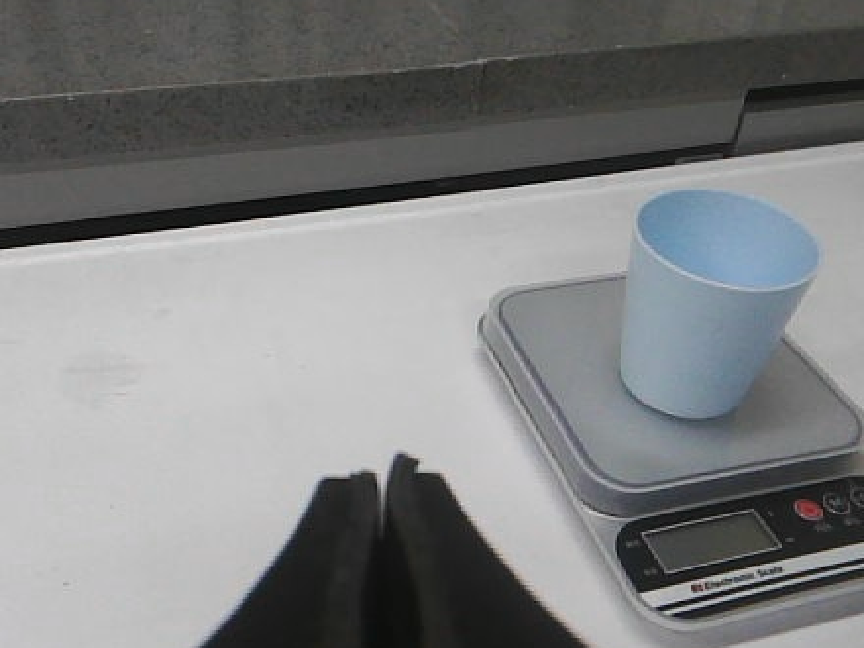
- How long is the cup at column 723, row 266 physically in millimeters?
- I'd guess 101 mm.
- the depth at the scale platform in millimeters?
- About 414 mm from the camera.
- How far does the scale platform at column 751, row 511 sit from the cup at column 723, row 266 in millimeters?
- Around 110 mm.
